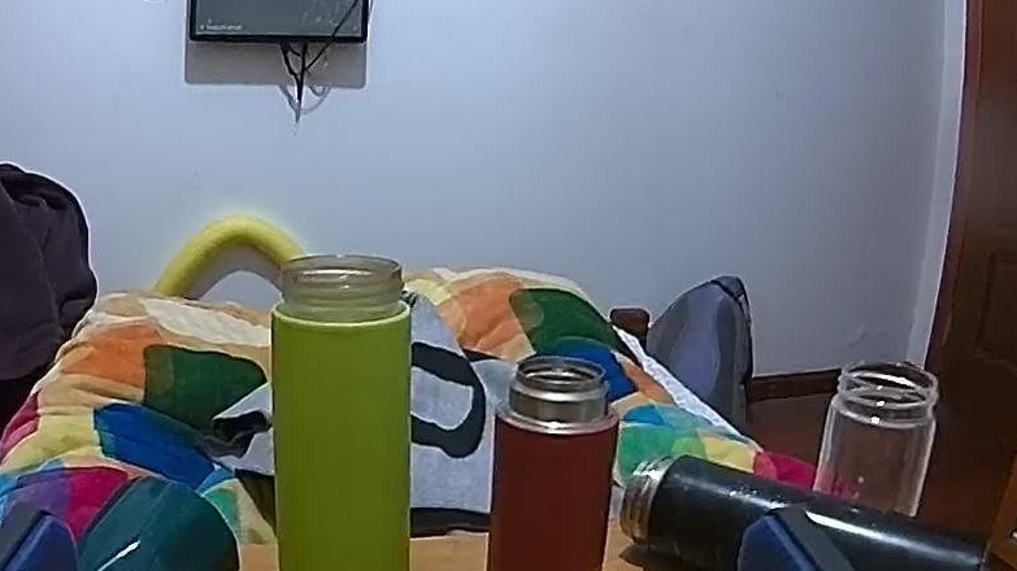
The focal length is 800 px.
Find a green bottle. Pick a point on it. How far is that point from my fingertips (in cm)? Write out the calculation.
Where the fingertips would meet: at (410, 497), depth: about 13.1 cm
Green bottle: at (342, 318), depth: about 32.4 cm
Forward = object depth - fingertip depth = 32.4 - 13.1 = 19.3 cm
Right of the fingertips: about -2.8 cm
Down from the fingertips: about -2.3 cm
Total distance = sqrt(forward^2 + right^2 + down^2) = sqrt(19.3^2 + (-2.8)^2 + (-2.3)^2) = 19.6 cm
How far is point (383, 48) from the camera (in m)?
1.805
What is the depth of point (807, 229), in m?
2.152
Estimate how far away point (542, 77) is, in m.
1.891
